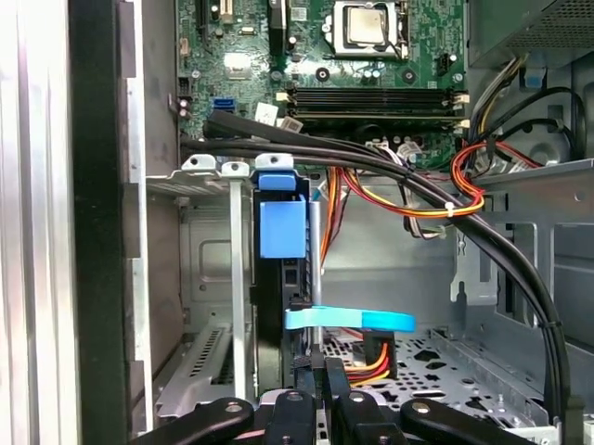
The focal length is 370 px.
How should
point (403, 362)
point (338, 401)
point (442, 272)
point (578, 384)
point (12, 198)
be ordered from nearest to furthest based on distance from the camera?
point (338, 401)
point (12, 198)
point (578, 384)
point (403, 362)
point (442, 272)

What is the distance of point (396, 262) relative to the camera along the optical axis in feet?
1.092

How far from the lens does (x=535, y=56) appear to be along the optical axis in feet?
0.996

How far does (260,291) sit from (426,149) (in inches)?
8.52

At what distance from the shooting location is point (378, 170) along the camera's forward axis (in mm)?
252

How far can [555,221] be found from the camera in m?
0.218

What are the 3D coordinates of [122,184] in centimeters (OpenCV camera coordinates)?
(-7.2, -1.8, 14.9)

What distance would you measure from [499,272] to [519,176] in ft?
0.382

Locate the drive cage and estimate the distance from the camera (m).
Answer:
[209, 307], 0.318 m

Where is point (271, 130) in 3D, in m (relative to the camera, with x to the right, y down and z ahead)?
(-0.017, -0.063, 0.237)

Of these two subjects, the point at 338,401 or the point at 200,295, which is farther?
the point at 200,295

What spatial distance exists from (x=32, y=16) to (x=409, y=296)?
1.040ft

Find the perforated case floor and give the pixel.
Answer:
(445, 366)

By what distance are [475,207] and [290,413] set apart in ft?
0.617

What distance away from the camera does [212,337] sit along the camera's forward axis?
283mm

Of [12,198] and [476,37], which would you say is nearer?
[12,198]

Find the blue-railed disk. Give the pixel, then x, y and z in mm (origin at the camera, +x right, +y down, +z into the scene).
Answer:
[280, 279], at (-8, 25, 174)

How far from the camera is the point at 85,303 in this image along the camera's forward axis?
0.485 ft

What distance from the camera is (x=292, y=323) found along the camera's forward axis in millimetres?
160

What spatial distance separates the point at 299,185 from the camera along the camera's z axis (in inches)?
7.11
